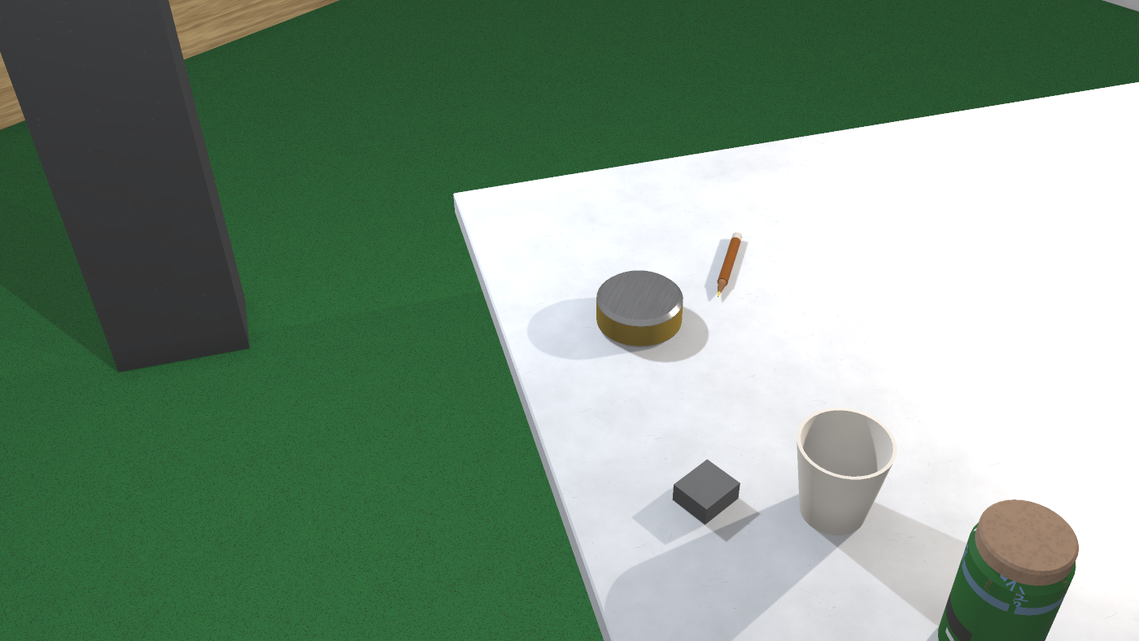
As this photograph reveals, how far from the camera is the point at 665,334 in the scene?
109.4cm

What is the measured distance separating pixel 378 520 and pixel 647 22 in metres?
1.892

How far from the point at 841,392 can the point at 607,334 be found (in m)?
0.229

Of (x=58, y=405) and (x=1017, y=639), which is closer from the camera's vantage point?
(x=1017, y=639)

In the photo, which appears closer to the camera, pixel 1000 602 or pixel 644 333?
pixel 1000 602

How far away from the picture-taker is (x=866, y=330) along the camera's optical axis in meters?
1.114

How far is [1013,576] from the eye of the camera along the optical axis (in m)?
0.739

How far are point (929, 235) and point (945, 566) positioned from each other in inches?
17.85

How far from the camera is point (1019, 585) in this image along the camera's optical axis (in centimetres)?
74.3

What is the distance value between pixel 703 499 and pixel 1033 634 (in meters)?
0.267

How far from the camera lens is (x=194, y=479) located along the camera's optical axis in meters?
1.926

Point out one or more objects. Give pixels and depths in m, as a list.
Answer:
- pen [729, 261]: 1.185 m
- cup [844, 455]: 0.939 m

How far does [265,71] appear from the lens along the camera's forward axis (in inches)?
119.50

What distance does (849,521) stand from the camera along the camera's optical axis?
907 mm

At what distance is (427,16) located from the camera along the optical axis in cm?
328.0

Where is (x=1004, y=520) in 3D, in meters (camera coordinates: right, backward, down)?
(0.294, -0.763, 0.135)

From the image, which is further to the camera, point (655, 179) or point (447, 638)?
point (447, 638)

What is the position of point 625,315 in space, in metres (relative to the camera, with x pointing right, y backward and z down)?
(0.053, -1.083, -0.005)
